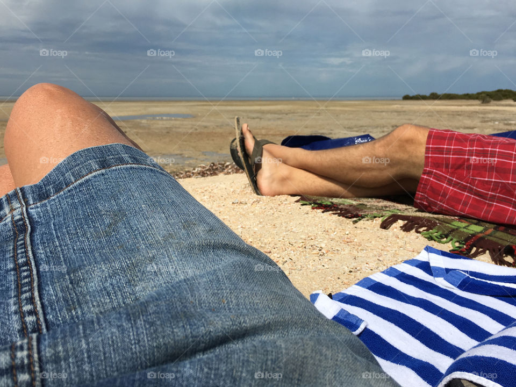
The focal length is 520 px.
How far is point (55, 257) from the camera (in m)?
0.632
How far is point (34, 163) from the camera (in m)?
0.742
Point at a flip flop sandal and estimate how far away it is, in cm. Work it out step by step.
Pixel: (245, 157)
Edge pixels: (237, 116), (258, 194)
Span in the image = √((258 − 237)² + (194 − 116)²) = 81 px
Actual span ≈ 27.0 cm
Depth = focal length × actual span / span in the image = 520 × 27.0 / 81 = 173.3 cm
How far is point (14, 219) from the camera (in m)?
0.662
